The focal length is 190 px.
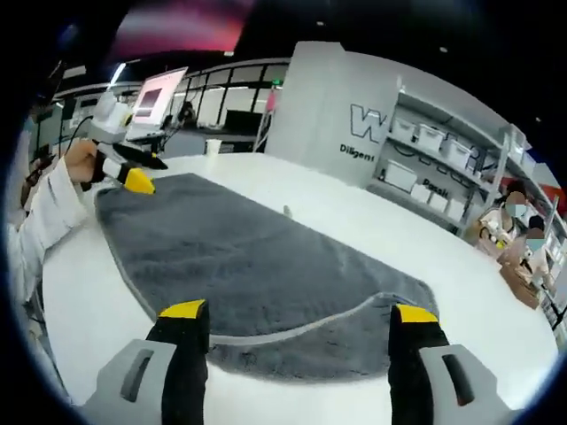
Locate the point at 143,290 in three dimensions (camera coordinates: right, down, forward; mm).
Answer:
(-172, 80, 153)

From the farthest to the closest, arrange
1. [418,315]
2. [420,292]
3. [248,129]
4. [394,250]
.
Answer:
[248,129] → [394,250] → [420,292] → [418,315]

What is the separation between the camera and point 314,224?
1.405 ft

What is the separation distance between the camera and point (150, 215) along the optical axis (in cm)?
27.8

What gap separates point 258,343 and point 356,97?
2915mm

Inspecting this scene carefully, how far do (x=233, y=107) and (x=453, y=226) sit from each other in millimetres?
4868

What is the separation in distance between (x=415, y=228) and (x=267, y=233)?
60.4cm

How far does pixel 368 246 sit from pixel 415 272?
129 millimetres

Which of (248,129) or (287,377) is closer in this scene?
(287,377)

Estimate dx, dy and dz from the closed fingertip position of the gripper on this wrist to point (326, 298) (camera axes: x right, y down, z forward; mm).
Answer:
(32, 47, 103)

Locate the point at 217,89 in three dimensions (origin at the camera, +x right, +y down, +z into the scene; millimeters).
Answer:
(-1960, -3385, 3685)

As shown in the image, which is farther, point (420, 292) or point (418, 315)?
point (420, 292)

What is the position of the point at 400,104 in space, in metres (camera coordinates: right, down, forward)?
(1.429, -1.559, 1.868)

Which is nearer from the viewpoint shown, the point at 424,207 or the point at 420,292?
the point at 420,292

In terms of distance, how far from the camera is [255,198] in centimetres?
47.7

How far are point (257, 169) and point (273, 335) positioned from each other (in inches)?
27.31

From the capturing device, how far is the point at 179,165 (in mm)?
595

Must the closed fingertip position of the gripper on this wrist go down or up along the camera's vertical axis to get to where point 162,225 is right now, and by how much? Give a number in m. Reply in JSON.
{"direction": "up", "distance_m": 0.048}

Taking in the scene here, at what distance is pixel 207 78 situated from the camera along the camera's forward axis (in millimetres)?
3678

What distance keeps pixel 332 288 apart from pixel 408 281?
176mm

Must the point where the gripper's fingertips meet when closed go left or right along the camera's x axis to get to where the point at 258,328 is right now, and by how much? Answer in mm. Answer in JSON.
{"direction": "left", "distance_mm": 48}

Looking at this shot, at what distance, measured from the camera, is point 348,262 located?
0.317 m

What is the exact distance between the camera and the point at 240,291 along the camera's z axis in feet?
0.680

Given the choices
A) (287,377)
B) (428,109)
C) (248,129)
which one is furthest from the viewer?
(248,129)

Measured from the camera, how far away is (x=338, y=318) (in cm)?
20.4

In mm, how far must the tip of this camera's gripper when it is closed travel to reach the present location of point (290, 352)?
80

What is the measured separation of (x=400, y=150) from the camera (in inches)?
84.55
